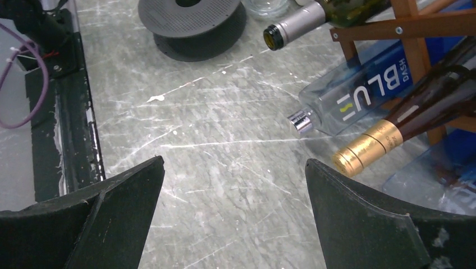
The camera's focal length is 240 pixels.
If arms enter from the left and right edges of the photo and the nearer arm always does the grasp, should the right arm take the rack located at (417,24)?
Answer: yes
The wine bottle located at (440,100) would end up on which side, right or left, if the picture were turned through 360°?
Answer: right
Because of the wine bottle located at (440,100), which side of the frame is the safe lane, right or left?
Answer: left
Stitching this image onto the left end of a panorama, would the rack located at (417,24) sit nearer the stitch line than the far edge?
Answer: yes
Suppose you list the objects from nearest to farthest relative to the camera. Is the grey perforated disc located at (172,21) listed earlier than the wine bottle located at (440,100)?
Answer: no
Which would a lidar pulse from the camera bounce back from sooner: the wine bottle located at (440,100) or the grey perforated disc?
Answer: the wine bottle
